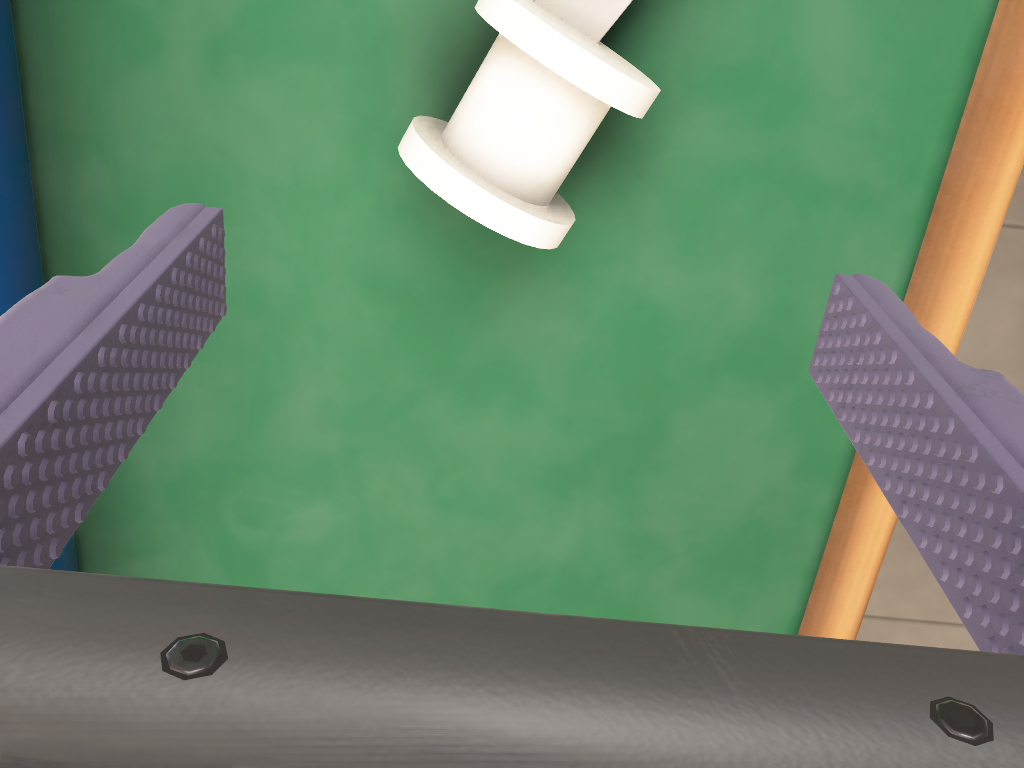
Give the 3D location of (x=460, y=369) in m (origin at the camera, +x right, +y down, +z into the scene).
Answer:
(-0.022, -0.006, 0.406)

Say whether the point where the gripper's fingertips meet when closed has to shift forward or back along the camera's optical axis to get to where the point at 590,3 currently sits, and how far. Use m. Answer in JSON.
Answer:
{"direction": "forward", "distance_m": 0.115}

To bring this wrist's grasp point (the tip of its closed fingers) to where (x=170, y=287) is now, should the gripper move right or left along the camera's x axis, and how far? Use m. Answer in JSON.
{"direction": "left", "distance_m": 0.064}

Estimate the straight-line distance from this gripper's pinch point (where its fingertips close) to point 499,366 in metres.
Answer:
0.199

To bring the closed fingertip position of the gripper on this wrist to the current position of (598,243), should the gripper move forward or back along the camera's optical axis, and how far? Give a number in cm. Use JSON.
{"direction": "forward", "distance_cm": 17.3}

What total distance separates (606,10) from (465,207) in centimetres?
8.6

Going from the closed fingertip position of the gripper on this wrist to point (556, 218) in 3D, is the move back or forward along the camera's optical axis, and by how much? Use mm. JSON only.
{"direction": "forward", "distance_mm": 118}

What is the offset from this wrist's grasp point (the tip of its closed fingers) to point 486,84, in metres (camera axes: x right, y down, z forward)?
(-0.012, -0.077, 0.102)

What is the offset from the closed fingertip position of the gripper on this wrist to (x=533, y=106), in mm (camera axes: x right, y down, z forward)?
(3, -68, 96)

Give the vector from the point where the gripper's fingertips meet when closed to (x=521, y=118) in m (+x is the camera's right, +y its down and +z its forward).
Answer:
(0.000, -0.065, 0.098)

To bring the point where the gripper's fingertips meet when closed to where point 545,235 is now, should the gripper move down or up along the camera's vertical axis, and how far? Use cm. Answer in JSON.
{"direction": "up", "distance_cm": 3.0}

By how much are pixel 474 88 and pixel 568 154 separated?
37 millimetres

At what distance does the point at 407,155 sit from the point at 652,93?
0.082 m

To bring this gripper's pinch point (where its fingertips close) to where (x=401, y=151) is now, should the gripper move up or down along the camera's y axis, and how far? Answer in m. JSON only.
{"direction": "up", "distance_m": 0.058}

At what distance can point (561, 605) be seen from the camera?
1.521 feet

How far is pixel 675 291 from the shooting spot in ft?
1.279

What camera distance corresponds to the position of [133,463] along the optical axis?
1.404 feet

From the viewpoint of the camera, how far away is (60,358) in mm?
133

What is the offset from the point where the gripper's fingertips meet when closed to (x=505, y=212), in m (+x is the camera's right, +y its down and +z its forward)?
(-0.005, -0.035, 0.101)

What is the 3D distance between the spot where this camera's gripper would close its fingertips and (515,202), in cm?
11.3
